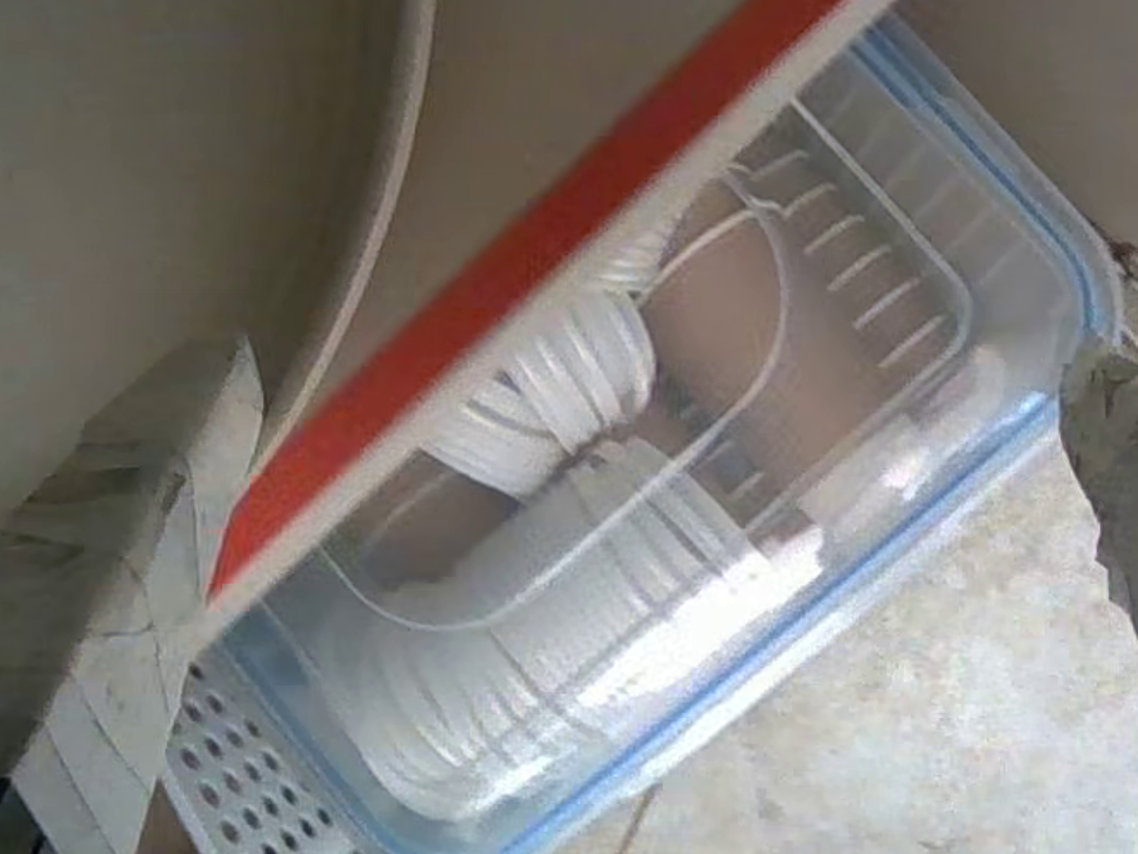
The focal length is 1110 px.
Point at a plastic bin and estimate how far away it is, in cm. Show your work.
Position in the image: (644, 520)
Edge pixels: (327, 804), (1031, 171)
Span in pixels = sqrt((1031 - 327)^2 + (804 - 171)^2) = 947 px
True span: about 30.3 cm
Distance from the camera = focal length * true span / span in pixels = 1110 * 30.3 / 947 = 35.5 cm
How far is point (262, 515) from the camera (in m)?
0.164
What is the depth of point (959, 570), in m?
0.624
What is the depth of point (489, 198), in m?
0.155
